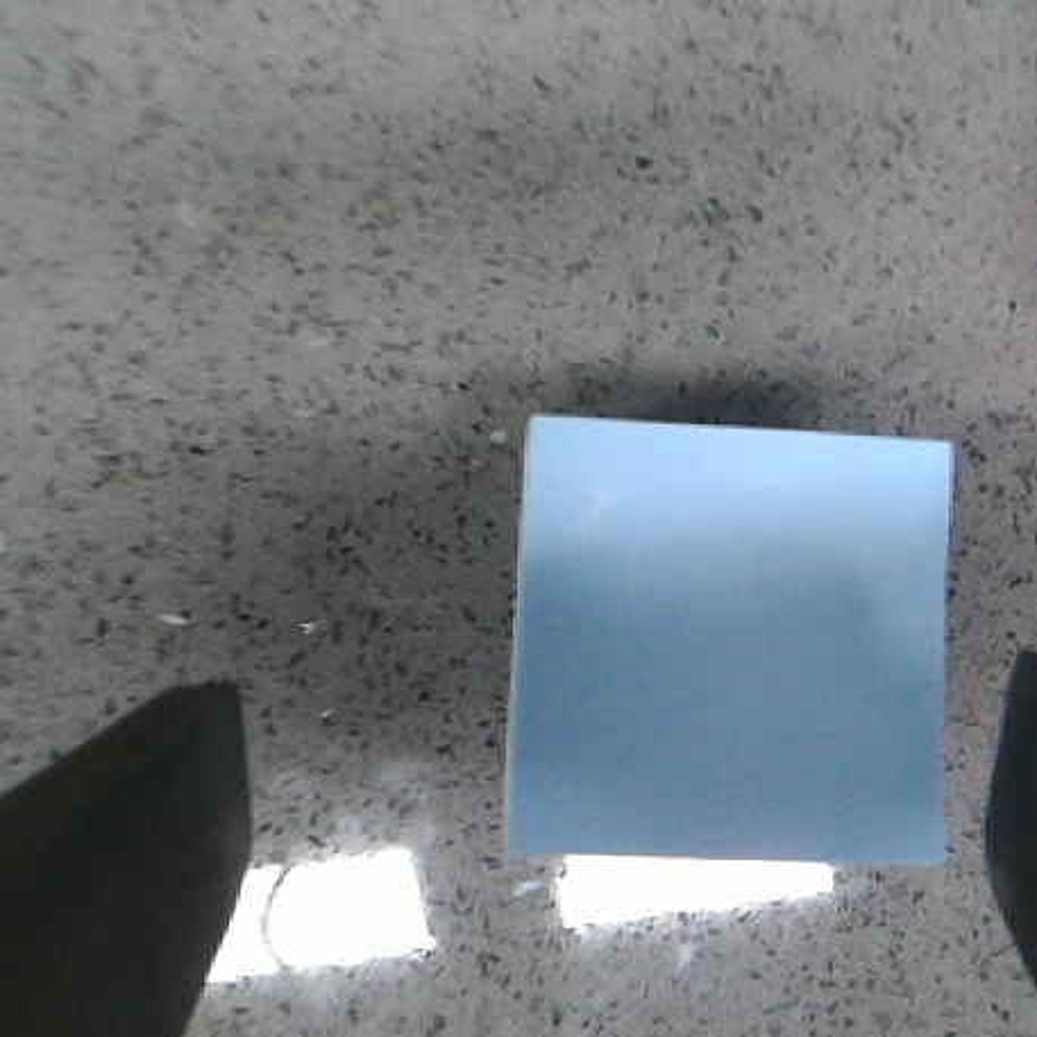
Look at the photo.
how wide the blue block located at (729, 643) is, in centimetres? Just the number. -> 6.0
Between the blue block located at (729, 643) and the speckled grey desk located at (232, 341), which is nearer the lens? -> blue block
